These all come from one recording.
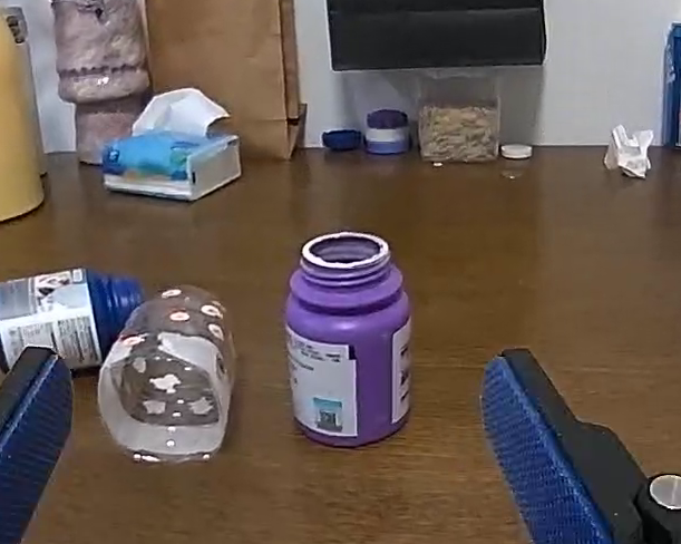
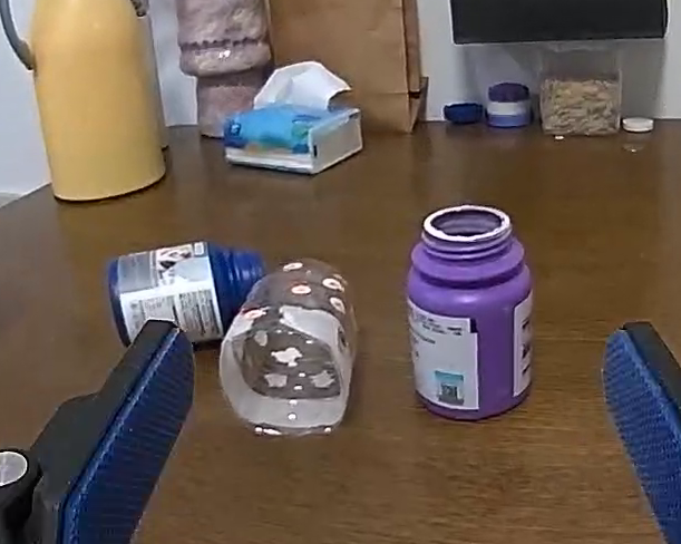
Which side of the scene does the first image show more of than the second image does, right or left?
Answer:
Right
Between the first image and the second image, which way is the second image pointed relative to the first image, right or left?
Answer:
Left
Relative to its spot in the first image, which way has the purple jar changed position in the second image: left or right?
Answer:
Right
